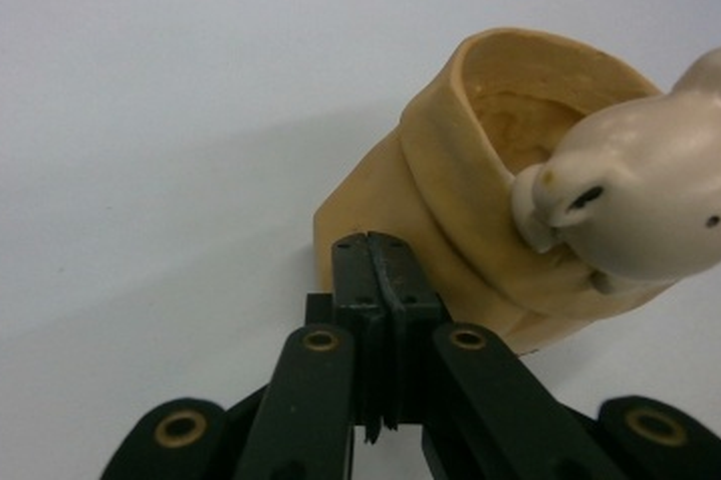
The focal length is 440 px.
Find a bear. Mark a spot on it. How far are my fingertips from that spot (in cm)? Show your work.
Where the fingertips would meet: pixel (368, 268), depth: about 11.4 cm
Bear: pixel (643, 183), depth: about 6.6 cm
Forward = object depth - fingertip depth = 6.6 - 11.4 = -4.8 cm
Right of the fingertips: about 3.8 cm
Down from the fingertips: about -1.6 cm
Straight-line distance = sqrt(forward^2 + right^2 + down^2) = sqrt((-4.8)^2 + 3.8^2 + (-1.6)^2) = 6.3 cm
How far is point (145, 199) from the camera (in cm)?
15.2
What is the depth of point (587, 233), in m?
0.072
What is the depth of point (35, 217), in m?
0.140
